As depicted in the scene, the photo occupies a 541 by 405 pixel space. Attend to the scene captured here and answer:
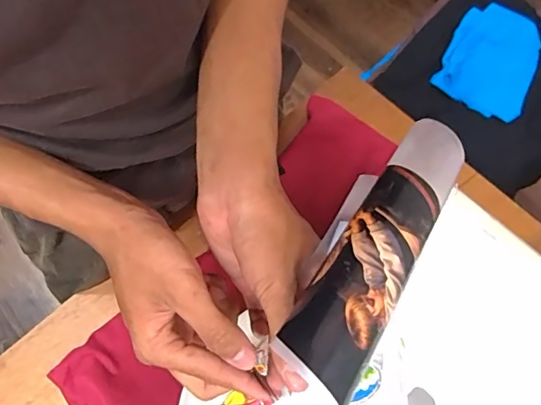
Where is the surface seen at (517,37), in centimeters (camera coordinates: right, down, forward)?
(50.3, -33.8, 99.6)

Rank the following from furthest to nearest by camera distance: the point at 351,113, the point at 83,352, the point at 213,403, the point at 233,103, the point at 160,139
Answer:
the point at 351,113, the point at 83,352, the point at 213,403, the point at 160,139, the point at 233,103

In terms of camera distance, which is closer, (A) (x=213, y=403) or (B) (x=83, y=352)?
(A) (x=213, y=403)

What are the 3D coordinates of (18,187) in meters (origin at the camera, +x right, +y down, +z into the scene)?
(-0.166, -0.010, 0.311)

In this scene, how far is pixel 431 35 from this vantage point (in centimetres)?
100.9

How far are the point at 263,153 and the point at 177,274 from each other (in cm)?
9.3

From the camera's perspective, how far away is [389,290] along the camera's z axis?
0.280 metres

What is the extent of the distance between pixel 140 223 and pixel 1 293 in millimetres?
1357

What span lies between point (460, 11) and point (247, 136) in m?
0.913

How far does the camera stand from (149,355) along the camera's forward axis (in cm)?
30.7

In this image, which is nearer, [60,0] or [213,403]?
[60,0]

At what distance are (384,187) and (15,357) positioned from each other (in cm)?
53.9

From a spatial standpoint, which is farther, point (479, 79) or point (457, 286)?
point (479, 79)

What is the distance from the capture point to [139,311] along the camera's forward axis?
0.981ft

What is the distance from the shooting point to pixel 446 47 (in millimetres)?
981

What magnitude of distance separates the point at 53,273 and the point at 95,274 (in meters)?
0.052

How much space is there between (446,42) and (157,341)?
908 millimetres

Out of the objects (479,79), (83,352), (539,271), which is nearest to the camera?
(539,271)

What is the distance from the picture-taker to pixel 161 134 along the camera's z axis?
0.374 meters

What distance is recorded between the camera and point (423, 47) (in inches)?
39.35

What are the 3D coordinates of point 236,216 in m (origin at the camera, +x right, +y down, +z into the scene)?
(-0.022, 0.008, 0.306)

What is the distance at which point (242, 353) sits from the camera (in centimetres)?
30.2

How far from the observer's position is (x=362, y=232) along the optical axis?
0.291m
